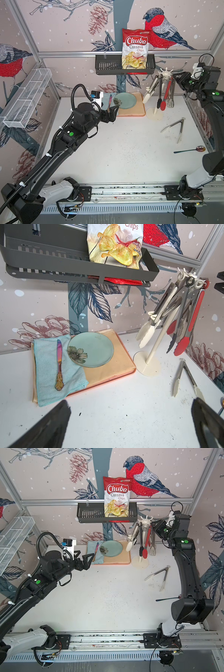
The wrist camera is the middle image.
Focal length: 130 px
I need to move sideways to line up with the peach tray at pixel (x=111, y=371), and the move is 70 mm to the left.
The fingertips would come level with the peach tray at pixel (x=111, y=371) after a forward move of 337 mm.
